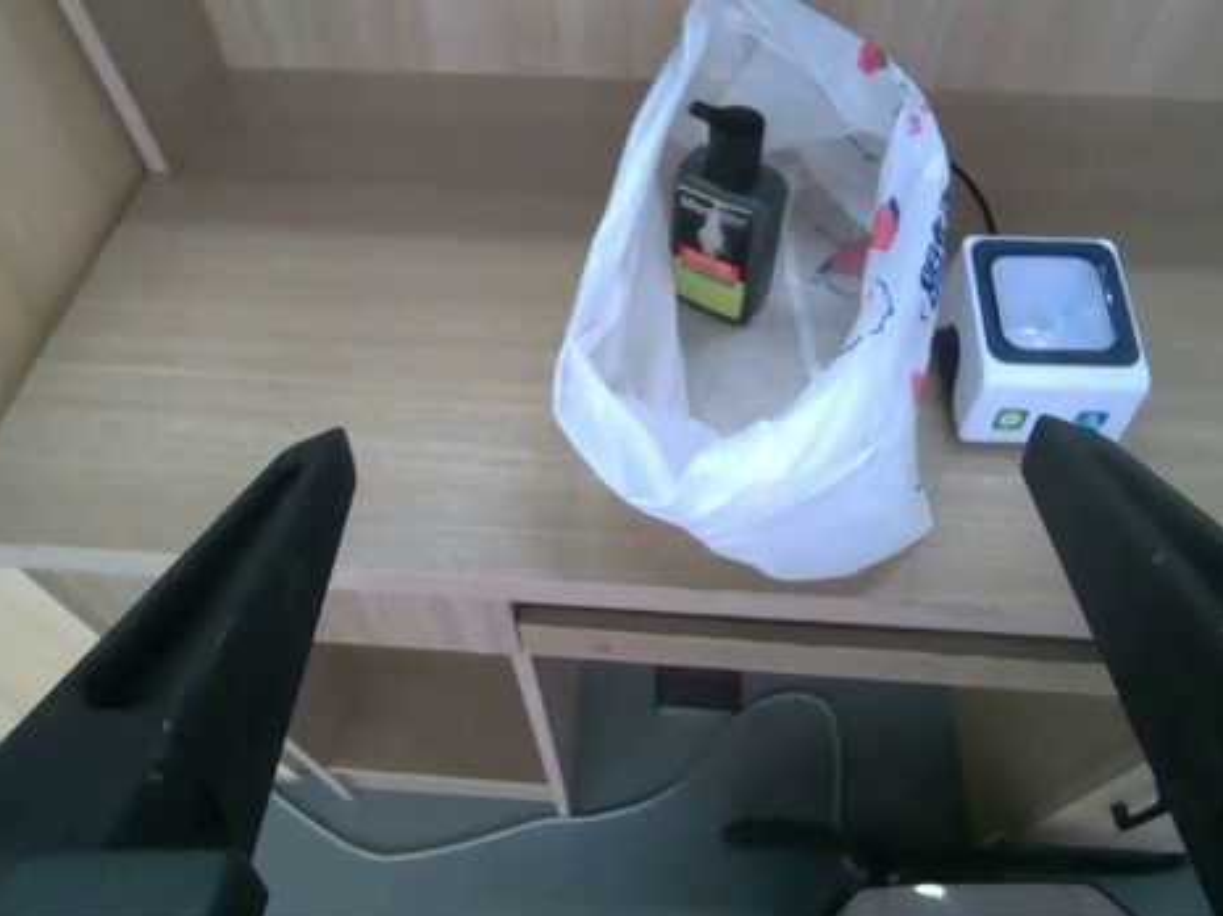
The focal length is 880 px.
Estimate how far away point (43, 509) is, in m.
0.485
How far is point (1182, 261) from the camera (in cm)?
57.4
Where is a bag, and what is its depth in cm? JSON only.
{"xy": [758, 390], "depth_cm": 51.5}
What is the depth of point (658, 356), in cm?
47.4
